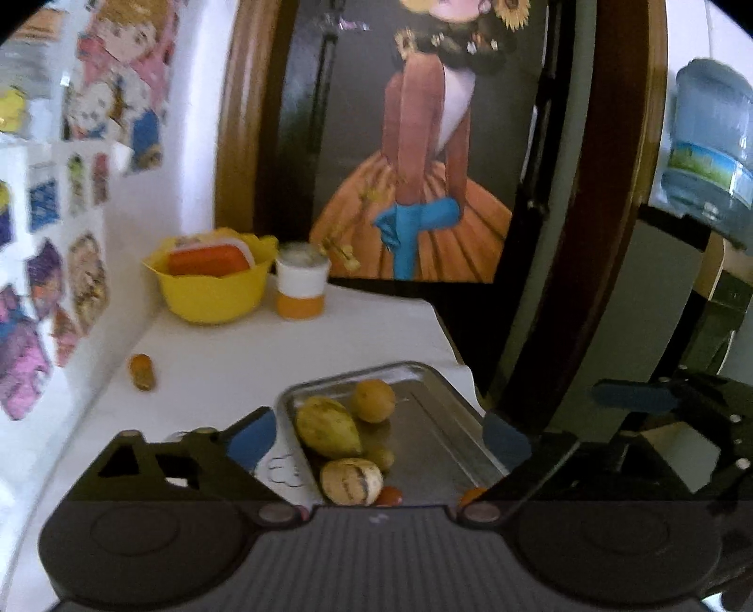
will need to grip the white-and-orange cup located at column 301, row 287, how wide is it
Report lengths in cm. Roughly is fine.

Something like 8 cm.

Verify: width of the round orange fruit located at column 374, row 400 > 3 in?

No

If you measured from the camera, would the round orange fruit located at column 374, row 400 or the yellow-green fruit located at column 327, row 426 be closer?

That's the yellow-green fruit.

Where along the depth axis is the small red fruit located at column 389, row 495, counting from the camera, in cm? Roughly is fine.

Around 28 cm.

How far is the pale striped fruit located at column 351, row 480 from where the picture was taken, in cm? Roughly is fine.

Maybe 26 cm.

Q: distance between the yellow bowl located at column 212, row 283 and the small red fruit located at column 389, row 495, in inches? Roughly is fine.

The distance is about 13 in.

